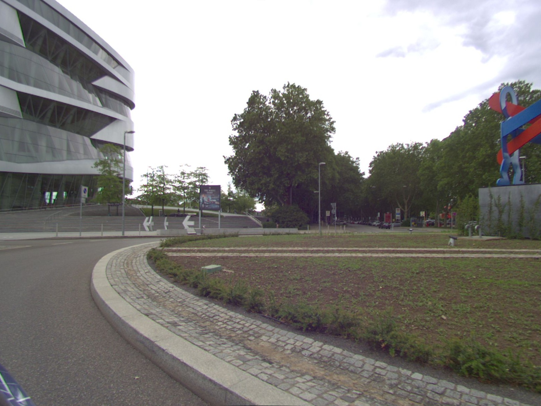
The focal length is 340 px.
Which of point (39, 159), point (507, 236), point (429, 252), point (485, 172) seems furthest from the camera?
point (39, 159)

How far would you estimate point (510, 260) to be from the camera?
7.87m

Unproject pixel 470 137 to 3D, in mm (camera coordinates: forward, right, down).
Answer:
(50270, 29433, -9399)

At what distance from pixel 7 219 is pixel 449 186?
6943 cm

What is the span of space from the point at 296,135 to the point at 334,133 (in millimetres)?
6729

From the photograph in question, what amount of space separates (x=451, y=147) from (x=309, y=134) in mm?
23814

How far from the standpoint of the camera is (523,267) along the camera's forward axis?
701cm

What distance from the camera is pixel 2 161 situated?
198 ft

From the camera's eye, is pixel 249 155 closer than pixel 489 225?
No

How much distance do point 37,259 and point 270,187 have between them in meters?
40.3

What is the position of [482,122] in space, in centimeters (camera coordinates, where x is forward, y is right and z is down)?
(5032, 3116, -1150)

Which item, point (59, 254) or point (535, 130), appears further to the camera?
point (535, 130)

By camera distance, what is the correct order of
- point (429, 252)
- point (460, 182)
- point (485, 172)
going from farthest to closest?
point (460, 182)
point (485, 172)
point (429, 252)

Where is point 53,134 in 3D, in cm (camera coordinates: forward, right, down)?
(7434, -4849, -1478)

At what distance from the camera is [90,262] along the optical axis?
383 inches

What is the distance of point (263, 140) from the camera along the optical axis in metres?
50.5

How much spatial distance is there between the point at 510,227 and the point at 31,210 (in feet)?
253

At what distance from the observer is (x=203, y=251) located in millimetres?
11030

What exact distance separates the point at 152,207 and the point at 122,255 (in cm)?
5971

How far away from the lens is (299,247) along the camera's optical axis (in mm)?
11795

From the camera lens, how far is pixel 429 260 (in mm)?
8072

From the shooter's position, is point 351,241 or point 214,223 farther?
point 214,223

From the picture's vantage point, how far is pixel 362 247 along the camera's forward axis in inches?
443
